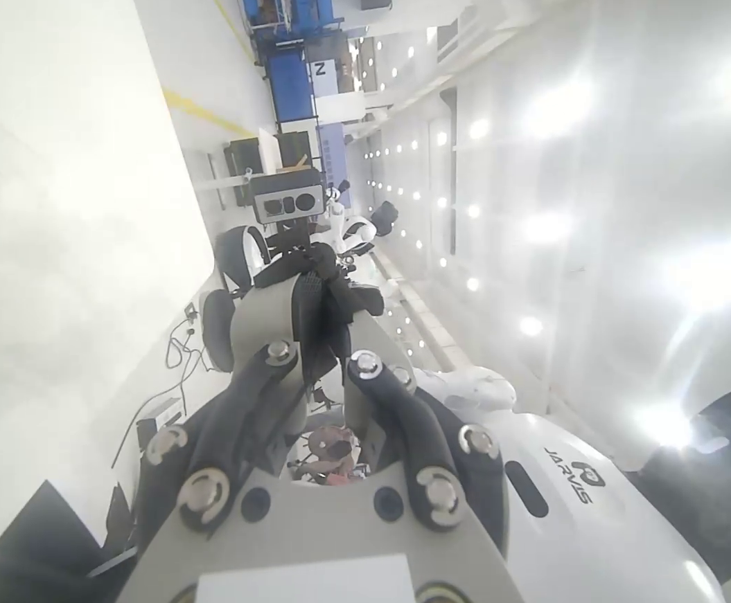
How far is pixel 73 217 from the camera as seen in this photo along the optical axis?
0.30m

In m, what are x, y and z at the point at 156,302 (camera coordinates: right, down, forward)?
(-0.323, 0.000, 0.439)

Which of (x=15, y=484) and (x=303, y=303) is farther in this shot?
(x=15, y=484)

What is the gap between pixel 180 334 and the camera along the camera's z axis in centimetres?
165.7

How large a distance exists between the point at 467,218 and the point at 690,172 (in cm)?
303.4

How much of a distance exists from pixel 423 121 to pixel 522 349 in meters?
5.04

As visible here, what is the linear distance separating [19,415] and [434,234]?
7.23 metres

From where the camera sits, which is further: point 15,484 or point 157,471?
point 15,484

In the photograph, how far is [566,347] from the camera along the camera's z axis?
484.1cm

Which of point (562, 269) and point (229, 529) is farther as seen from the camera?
point (562, 269)

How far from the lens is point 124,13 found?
434 millimetres

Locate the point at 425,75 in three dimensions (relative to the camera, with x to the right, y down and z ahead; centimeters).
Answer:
(114.4, -454.7, 608.6)

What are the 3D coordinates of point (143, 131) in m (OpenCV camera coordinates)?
(-0.366, -0.281, 0.450)

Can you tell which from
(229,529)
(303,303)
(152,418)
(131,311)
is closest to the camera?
(229,529)

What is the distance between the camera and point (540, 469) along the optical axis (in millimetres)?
440

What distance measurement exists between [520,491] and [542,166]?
17.151 feet

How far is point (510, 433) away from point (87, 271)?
60.6 cm

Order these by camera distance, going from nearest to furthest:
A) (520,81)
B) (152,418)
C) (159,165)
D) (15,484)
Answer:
(15,484) → (159,165) → (152,418) → (520,81)

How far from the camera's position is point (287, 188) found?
0.26m

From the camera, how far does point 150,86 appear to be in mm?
485

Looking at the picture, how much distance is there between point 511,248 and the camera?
5358mm

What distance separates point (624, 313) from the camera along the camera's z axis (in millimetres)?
4079

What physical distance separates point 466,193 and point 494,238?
1067 millimetres
